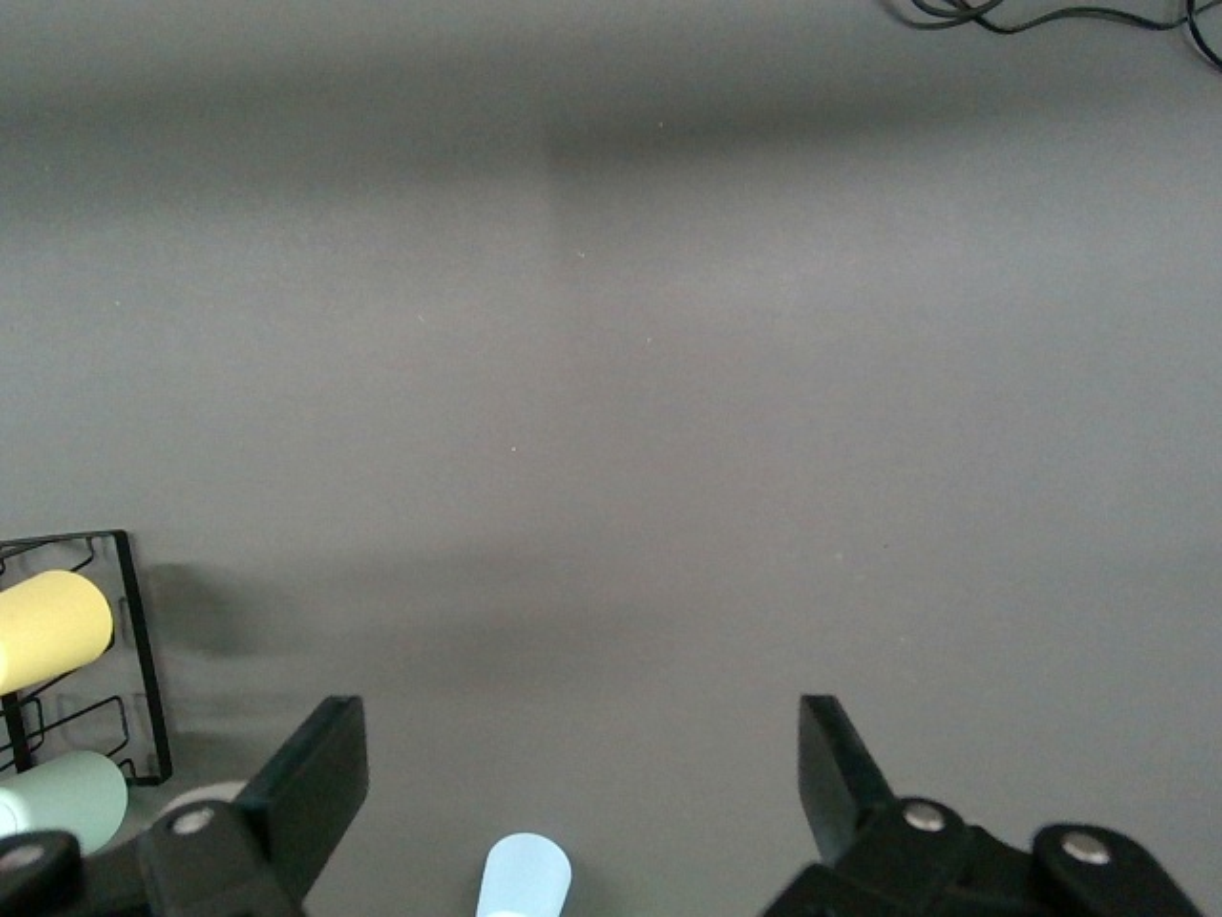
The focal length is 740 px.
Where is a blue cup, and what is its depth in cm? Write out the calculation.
Location: (526, 875)
Edges: (482, 874), (571, 874)
Size in the image = 571 - 482 = 89 px
True size: about 7.6 cm
Distance from the camera = focal length * true size / size in the image = 740 * 7.6 / 89 = 63.2 cm
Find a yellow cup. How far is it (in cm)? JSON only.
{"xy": [48, 629], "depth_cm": 51.1}
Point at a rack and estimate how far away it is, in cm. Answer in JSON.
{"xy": [128, 648], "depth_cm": 63.1}
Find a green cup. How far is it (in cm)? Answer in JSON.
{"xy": [69, 799], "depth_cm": 51.9}
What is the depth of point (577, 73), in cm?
53.8
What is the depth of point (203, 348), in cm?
58.7
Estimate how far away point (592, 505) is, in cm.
59.0
